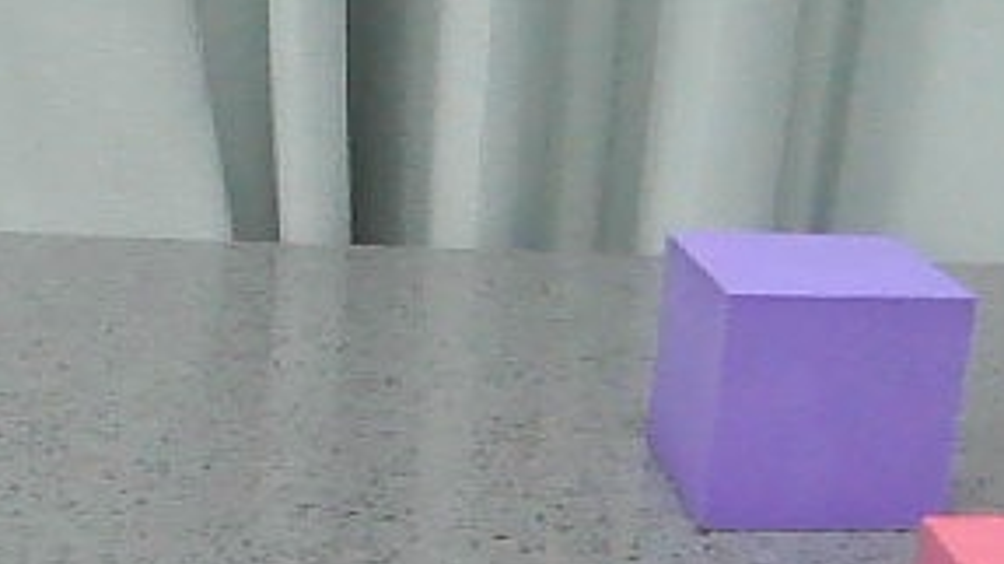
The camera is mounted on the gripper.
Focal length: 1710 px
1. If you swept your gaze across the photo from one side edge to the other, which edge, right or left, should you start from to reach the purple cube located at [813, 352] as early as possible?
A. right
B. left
A
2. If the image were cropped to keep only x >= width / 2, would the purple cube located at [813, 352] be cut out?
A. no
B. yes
A
